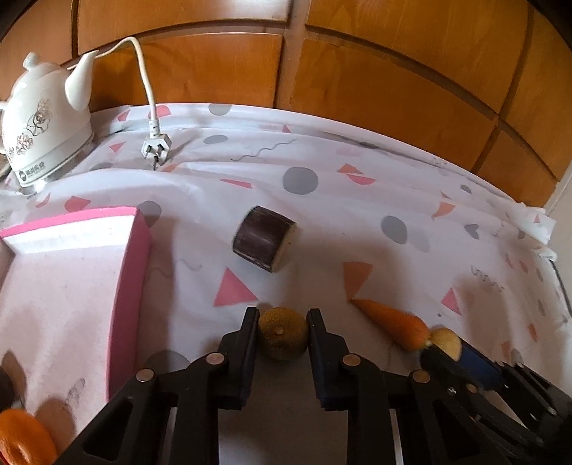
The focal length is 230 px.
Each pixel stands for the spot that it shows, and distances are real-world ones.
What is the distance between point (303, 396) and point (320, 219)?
13.2 cm

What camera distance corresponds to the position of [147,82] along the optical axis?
16.5 centimetres

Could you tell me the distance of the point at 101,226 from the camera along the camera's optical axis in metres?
0.121

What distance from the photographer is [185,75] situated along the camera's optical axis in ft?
0.856

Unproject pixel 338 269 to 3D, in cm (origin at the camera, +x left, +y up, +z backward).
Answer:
(-3.6, -2.6, -15.7)

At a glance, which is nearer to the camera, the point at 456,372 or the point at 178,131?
the point at 456,372

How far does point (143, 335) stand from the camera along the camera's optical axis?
9.8 cm

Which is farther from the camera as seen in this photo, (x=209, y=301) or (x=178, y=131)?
(x=178, y=131)

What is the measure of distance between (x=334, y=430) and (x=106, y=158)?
0.336 metres

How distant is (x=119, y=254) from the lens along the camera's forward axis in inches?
4.99

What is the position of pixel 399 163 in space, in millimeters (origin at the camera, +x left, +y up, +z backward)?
(-158, 99, -288)

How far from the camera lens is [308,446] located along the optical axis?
7.6 centimetres

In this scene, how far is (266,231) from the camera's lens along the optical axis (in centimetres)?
12.9

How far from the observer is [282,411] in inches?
3.49

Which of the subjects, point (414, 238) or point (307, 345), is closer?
point (307, 345)

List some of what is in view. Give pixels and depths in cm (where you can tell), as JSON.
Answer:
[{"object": "white kettle", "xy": [45, 114]}, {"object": "tablecloth", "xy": [360, 224], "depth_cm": 19.6}, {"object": "dark-skinned cut chunk", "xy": [263, 239], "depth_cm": 12.8}, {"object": "pink box", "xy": [130, 292], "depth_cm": 9.7}, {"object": "kiwi", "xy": [283, 338], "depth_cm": 9.9}]

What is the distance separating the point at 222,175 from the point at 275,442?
193 millimetres

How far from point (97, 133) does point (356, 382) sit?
42.9cm
